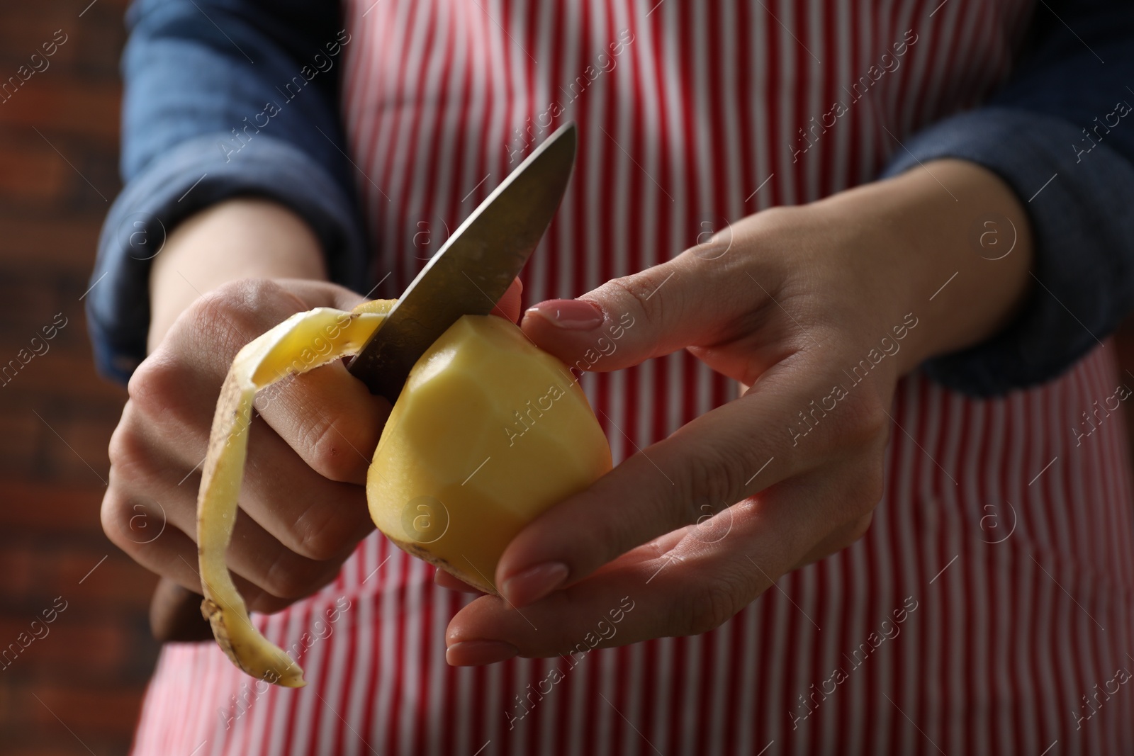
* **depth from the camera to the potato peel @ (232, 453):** 27.6 cm
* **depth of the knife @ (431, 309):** 29.2 cm
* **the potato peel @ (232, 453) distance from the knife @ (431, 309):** 6.1 cm
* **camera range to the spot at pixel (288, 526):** 31.7 cm
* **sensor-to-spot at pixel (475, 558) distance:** 29.8 cm
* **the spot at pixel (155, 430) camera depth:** 32.4 cm
